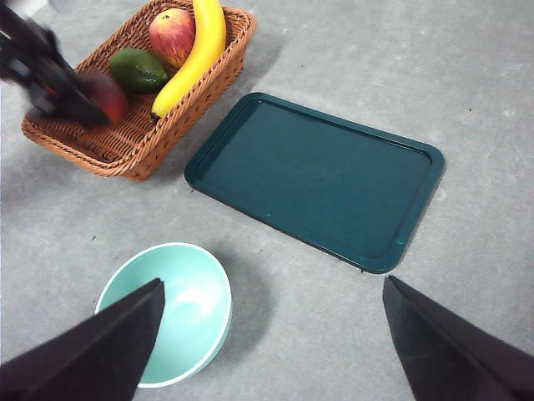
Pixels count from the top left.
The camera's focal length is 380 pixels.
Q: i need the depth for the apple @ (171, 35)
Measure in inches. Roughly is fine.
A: 20 inches.
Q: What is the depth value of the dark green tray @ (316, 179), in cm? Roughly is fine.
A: 42 centimetres.
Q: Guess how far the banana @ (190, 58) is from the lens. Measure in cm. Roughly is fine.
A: 48 centimetres.
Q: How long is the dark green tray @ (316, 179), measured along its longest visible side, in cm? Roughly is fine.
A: 27 centimetres.
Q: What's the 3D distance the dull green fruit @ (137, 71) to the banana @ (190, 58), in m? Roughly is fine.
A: 0.07 metres.
